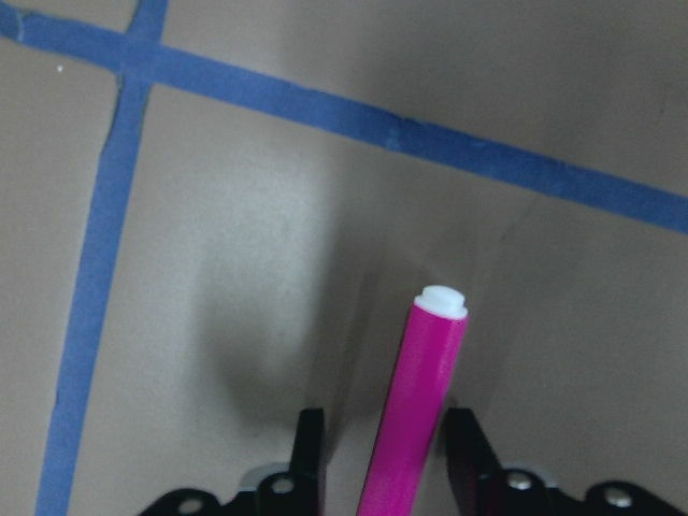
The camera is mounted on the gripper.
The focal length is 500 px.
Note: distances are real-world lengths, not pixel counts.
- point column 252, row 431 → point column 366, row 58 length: 4.6 inches
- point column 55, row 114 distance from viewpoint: 5.5 inches
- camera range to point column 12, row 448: 6.3 inches
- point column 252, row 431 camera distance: 6.2 inches
